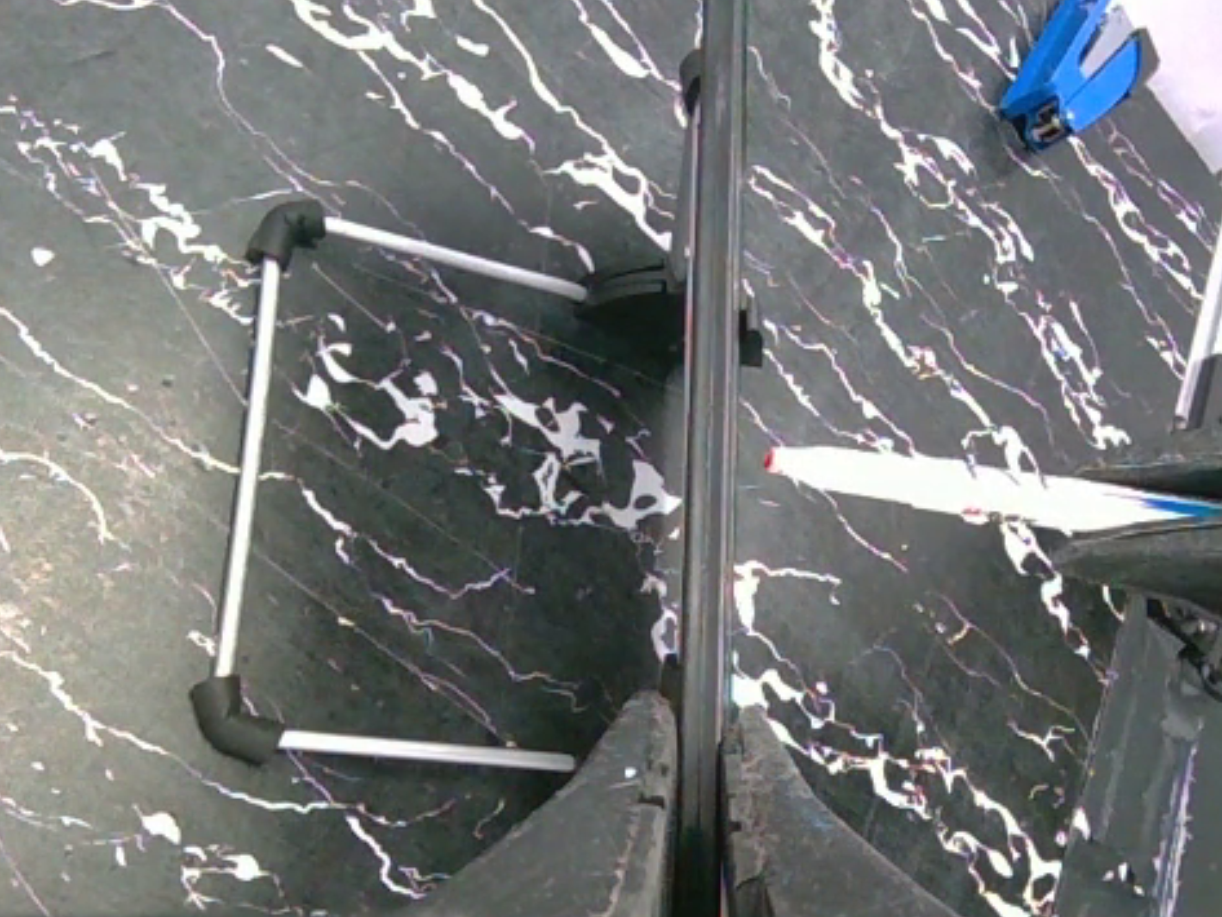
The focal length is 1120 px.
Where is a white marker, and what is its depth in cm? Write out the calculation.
Position in the image: (941, 486)
Endpoints: (766, 460), (1175, 520)
Size in the image = sqrt((1175 - 766)^2 + (520 - 460)^2) = 413 px
Real size: about 8.0 cm
Depth = focal length * real size / size in the image = 1120 * 8.0 / 413 = 21.7 cm
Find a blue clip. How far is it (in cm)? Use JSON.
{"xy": [1086, 68], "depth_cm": 60.2}
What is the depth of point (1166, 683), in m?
0.543
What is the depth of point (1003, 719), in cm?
46.5
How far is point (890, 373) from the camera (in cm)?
47.0
